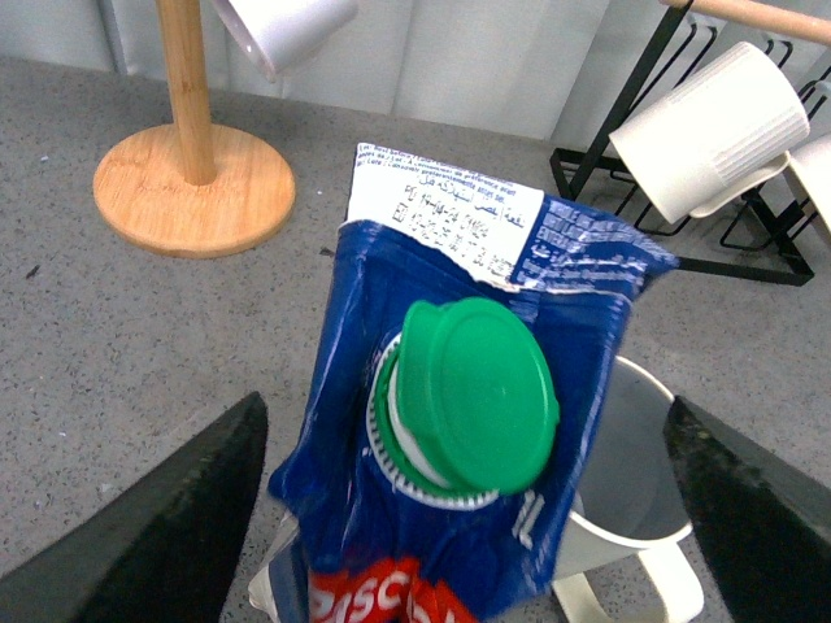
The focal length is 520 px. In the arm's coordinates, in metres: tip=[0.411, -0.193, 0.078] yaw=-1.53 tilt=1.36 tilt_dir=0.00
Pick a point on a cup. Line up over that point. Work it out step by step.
Cup: pixel (717, 136)
Where the gripper would land: (467, 413)
Gap right in the picture ≈ 0.192 m
Gap up in the picture ≈ 0.263 m
Picture right, in the arm's axes = (cos(yaw), sin(yaw)) = (cos(-1.53), sin(-1.53)) = (0.041, -0.999)
Picture up, in the arm's axes = (-sin(yaw), cos(yaw)) = (0.999, 0.041)
Move = gap right × picture right + gap up × picture up = 0.192 × (0.041, -0.999) + 0.263 × (0.999, 0.041) = (0.271, -0.181) m
Target = tip + move = (0.411, -0.193) + (0.271, -0.181) = (0.682, -0.374) m
Distance to move = √(0.271² + (-0.181)²) = 0.326 m
Lined up to begin with (within 0.02 m)? 0.326 ≥ 0.02, so no
